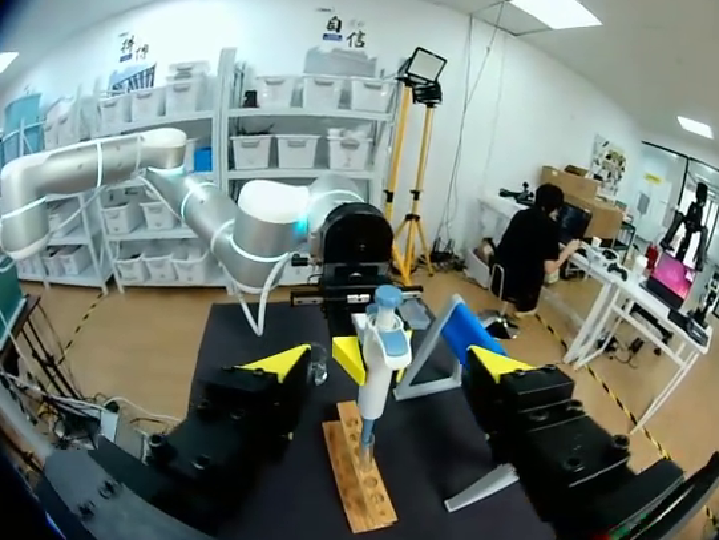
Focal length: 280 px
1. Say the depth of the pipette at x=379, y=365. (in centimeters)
Estimated at 19 cm.
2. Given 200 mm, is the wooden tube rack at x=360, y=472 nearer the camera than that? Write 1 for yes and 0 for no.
0
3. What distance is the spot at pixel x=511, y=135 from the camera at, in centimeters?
I'd estimate 242 cm.
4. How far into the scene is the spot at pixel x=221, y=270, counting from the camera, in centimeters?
213 cm, roughly.
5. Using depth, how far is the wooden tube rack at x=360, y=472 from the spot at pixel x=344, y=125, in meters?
Straight line: 2.15 m.
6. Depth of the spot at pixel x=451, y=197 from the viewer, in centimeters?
That's 264 cm.
